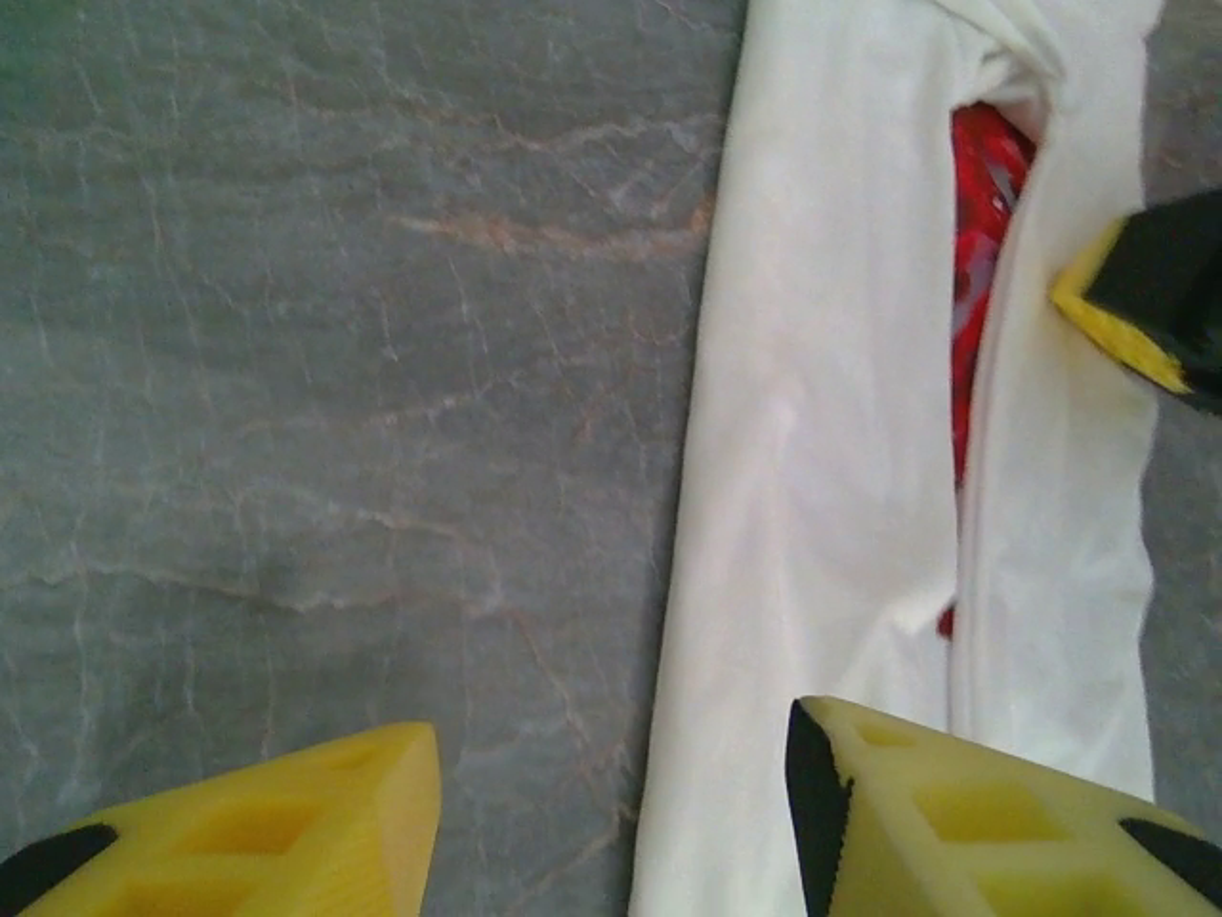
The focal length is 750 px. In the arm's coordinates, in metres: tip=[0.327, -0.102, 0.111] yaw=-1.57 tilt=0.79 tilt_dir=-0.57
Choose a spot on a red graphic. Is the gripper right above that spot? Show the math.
Red graphic: pixel (984, 249)
Where the gripper would land: (417, 677)
Error right in the picture ≈ 0.215 m
Error up in the picture ≈ 0.153 m
Picture right, in the arm's axes = (cos(yaw), sin(yaw)) = (cos(-1.57), sin(-1.57)) = (0.001, -1.000)
Picture up, in the arm's axes = (-sin(yaw), cos(yaw)) = (1.000, 0.001)
Move = error right × picture right + error up × picture up = 0.215 × (0.001, -1.000) + 0.153 × (1.000, 0.001) = (0.153, -0.215) m
Target = tip + move = (0.327, -0.102) + (0.153, -0.215) = (0.480, -0.317) m
Length of the move = √(0.153² + (-0.215)²) = 0.264 m
Lined up (within 0.02 m)? 0.264 ≥ 0.02, so no
